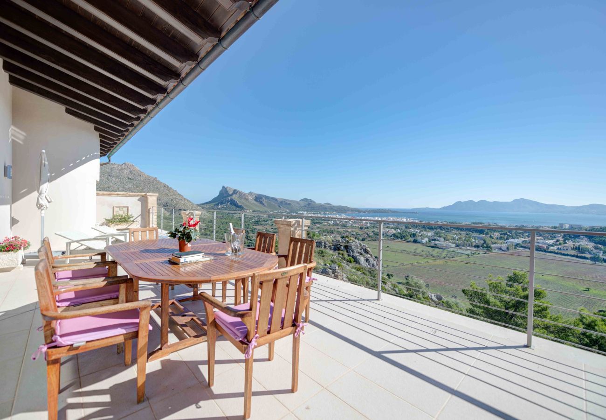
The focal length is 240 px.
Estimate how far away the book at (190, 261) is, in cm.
193.9
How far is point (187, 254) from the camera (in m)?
1.98
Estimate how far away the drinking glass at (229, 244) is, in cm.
225.0
